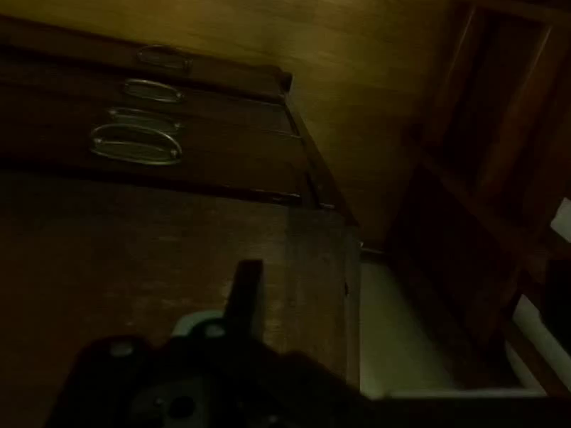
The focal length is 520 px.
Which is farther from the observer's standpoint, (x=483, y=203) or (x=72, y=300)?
(x=483, y=203)

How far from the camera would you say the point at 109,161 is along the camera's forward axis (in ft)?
1.93

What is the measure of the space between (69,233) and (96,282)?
66 millimetres

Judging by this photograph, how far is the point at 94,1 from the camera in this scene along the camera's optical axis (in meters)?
1.19

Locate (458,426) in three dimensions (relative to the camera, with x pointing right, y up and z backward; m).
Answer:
(0.029, -0.035, -0.086)

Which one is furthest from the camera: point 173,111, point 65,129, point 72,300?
point 173,111

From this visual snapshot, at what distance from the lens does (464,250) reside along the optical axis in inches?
49.81

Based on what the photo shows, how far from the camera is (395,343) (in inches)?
49.54

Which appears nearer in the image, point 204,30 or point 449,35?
point 204,30

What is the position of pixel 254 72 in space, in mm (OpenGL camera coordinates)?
(-70, 325, -1200)

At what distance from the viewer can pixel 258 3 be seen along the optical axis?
1254 millimetres

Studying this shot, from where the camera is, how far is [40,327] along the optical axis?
0.39m

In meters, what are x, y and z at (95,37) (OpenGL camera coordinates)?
(-0.408, 0.380, -1.143)

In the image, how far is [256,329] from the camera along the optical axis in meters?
0.13

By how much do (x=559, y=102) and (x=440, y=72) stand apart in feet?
1.34

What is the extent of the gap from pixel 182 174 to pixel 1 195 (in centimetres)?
18.1

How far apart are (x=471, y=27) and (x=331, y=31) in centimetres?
36.6

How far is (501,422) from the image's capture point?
0.09 metres

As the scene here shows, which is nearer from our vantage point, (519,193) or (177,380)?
(177,380)

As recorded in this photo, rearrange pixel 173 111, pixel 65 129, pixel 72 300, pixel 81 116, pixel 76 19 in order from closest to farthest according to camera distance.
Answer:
pixel 72 300
pixel 65 129
pixel 81 116
pixel 173 111
pixel 76 19

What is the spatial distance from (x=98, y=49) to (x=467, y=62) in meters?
0.92

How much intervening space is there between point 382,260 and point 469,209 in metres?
0.47

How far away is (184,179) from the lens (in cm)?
58.9
